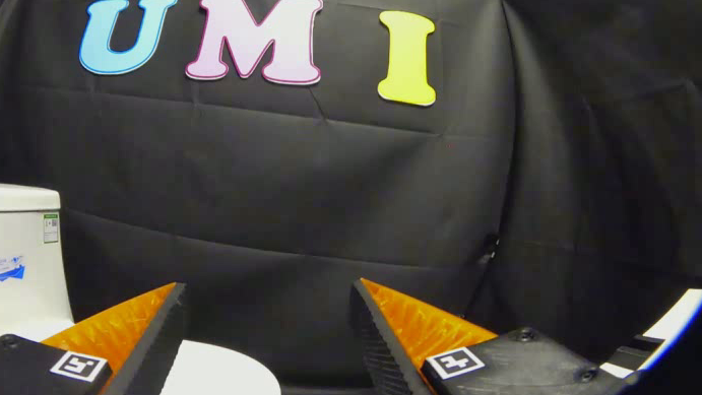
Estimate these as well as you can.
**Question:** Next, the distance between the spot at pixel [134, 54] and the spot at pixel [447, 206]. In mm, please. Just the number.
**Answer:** 1028

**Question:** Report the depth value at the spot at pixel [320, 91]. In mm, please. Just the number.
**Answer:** 825

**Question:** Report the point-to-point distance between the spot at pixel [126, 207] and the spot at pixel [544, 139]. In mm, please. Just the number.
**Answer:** 1115

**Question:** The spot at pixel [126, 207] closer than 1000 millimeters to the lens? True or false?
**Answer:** True.

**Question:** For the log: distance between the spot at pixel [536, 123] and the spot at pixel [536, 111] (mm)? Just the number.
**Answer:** 41

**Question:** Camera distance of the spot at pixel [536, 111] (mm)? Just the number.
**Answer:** 797

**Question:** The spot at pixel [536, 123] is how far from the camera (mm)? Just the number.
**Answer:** 794

